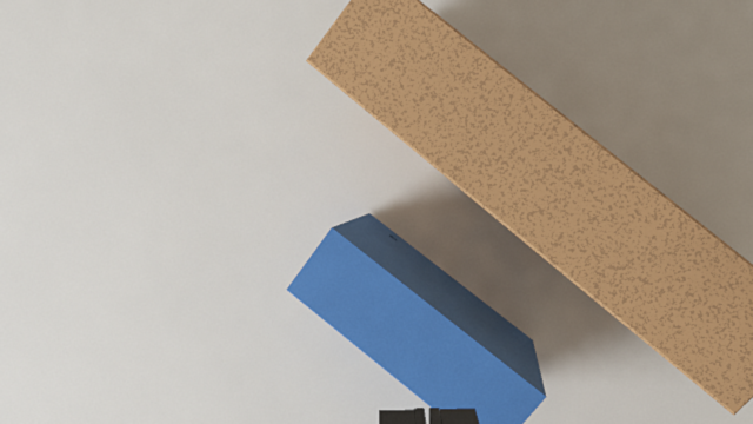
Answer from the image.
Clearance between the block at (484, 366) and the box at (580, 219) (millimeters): 34
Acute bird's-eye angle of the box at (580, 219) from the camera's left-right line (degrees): 39
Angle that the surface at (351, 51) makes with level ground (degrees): 0
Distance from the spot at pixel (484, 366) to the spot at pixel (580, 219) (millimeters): 58
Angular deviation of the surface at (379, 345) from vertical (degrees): 90
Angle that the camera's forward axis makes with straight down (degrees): 12
